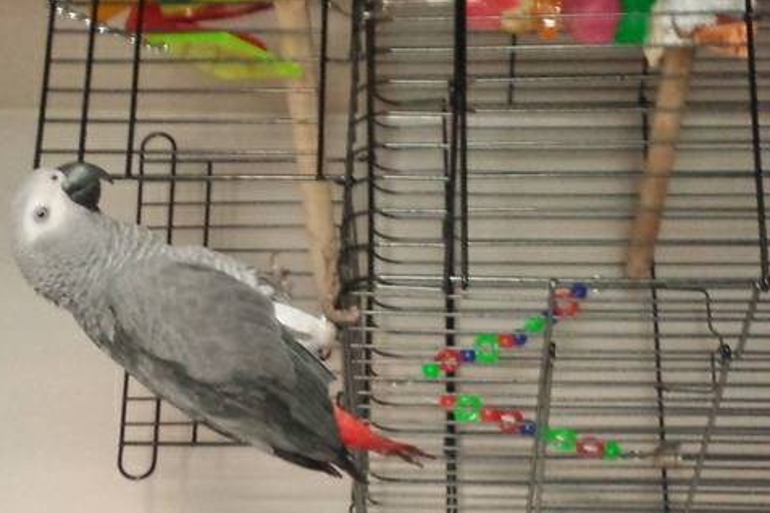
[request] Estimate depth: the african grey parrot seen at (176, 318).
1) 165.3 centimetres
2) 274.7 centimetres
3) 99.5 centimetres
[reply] 3
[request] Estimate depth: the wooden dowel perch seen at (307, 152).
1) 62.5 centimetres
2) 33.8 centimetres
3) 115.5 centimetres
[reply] 3
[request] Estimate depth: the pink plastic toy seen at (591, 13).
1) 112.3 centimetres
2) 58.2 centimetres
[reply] 1
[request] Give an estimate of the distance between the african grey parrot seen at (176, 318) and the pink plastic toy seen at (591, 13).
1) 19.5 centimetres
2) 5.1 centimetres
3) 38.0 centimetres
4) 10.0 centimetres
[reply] 3
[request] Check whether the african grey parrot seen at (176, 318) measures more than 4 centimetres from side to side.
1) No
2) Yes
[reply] 2
